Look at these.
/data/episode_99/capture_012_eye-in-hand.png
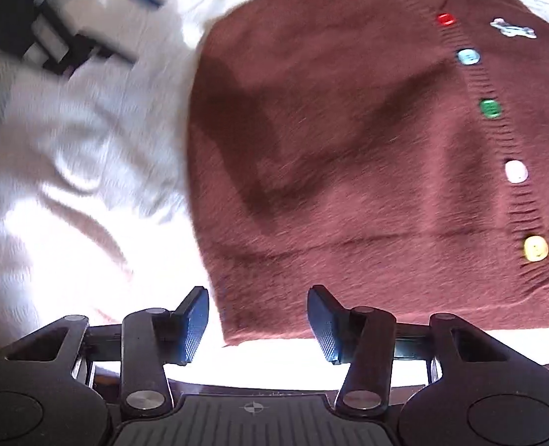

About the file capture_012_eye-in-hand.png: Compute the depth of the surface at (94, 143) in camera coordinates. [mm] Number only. 289
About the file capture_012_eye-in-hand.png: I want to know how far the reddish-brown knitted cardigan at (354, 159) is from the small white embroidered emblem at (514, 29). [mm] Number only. 342
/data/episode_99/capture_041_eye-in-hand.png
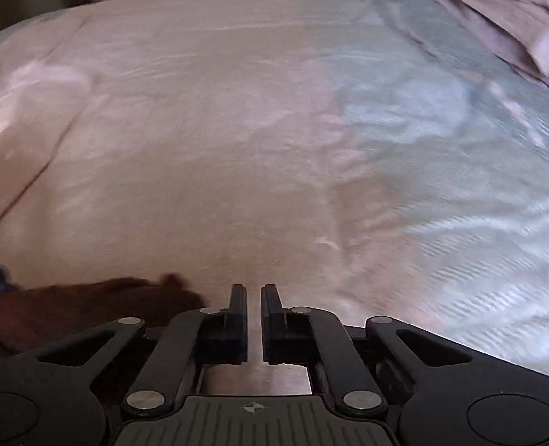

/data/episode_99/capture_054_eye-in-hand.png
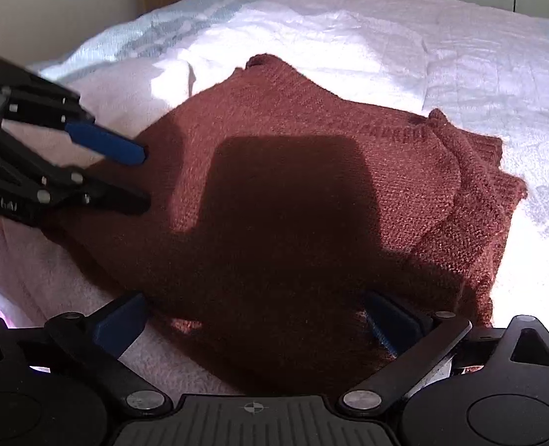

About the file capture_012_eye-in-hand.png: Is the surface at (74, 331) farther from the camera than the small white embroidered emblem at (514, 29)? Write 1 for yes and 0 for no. 0
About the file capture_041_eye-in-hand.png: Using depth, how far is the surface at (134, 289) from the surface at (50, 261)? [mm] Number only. 86
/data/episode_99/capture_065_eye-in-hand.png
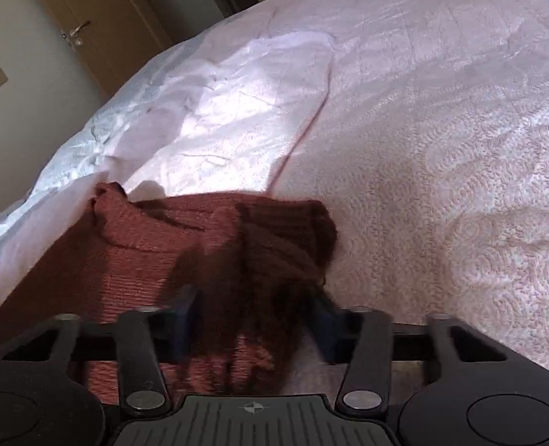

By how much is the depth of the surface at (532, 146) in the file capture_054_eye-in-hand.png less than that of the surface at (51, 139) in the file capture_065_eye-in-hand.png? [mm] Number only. 1276
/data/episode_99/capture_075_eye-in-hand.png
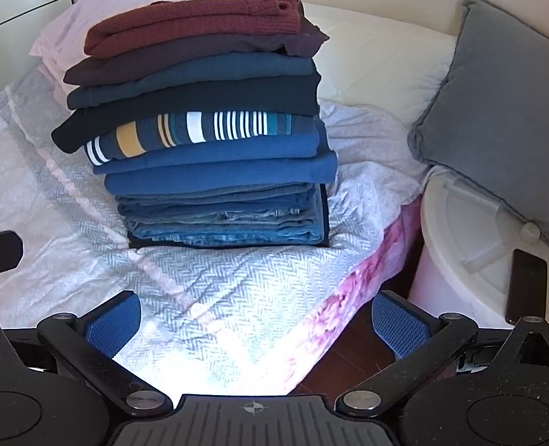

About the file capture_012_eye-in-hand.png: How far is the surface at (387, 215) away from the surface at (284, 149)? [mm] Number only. 92
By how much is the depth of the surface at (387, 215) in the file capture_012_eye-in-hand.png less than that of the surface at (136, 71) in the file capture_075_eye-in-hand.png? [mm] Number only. 123
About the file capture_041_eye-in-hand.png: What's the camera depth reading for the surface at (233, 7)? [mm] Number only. 846
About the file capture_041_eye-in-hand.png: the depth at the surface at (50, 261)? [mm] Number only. 253
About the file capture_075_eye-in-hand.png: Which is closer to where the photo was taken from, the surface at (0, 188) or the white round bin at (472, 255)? white round bin at (472, 255)
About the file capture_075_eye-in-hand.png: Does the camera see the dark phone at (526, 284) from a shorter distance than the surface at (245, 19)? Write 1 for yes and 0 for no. 0
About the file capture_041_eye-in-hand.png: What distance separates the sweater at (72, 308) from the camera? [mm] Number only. 215
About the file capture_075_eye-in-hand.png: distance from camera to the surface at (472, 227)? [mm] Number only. 564
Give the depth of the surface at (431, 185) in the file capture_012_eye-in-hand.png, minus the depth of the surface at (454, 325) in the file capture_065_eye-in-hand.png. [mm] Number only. 174
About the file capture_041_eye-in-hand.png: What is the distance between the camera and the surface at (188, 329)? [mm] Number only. 87
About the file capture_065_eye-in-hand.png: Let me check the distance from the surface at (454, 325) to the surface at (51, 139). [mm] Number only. 1928
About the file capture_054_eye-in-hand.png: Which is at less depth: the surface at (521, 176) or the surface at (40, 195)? surface at (40, 195)
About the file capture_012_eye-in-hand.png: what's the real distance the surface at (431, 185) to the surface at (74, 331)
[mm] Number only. 253
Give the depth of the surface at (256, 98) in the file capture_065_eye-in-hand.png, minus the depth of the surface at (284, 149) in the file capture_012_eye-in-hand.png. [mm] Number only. 219
